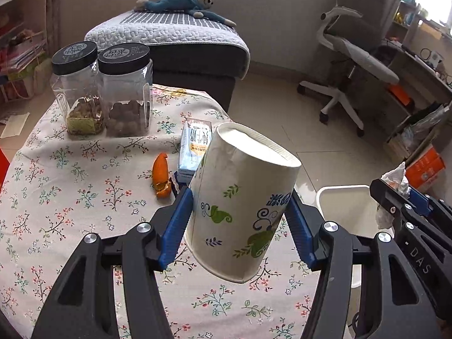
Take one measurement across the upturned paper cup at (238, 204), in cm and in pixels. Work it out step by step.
Physical size ~ 5.7 cm
Edges: (190, 182), (279, 223)
Size in the image = sqrt((279 - 190)**2 + (223 - 182)**2) = 98 px
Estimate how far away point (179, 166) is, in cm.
26.2
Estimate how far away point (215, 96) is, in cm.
68.7
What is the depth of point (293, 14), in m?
1.05
